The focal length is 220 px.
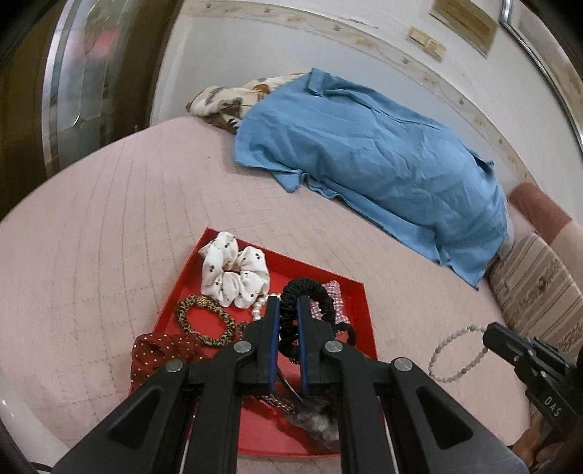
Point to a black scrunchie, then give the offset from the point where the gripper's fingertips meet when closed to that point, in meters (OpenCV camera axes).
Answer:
[309, 292], offset (0.012, -0.006, 0.003)

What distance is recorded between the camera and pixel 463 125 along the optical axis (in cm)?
65.4

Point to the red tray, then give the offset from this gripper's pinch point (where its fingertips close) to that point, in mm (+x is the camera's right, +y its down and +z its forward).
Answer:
(359, 302), offset (100, 48, 174)

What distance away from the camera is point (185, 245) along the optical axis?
0.282 m

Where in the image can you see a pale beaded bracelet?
(456, 350)

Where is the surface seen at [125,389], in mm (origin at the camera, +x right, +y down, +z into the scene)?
(-145, 128, 126)

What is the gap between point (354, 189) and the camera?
58.1cm

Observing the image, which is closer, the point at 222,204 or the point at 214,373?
the point at 214,373

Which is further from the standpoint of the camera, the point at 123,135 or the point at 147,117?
the point at 147,117

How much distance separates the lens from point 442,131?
62.0cm

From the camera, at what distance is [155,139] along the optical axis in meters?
0.465

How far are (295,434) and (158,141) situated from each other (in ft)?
2.113

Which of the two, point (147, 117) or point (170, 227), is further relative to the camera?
point (147, 117)

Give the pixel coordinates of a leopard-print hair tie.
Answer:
(204,321)

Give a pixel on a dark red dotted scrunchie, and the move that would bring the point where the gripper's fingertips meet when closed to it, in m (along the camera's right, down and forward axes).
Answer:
[164, 354], offset (-0.089, 0.043, -0.004)

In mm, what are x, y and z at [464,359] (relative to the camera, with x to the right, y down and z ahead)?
(372, 244, 321)

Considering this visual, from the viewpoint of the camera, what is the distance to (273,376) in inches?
2.77

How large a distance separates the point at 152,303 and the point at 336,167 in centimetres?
51.1

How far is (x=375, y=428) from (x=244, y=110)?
27.05 inches

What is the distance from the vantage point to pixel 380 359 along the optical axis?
26.7cm

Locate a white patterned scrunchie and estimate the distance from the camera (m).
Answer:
(233, 277), 0.239 m

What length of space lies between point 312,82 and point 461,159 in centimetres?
59.2

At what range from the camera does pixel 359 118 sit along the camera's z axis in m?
0.606
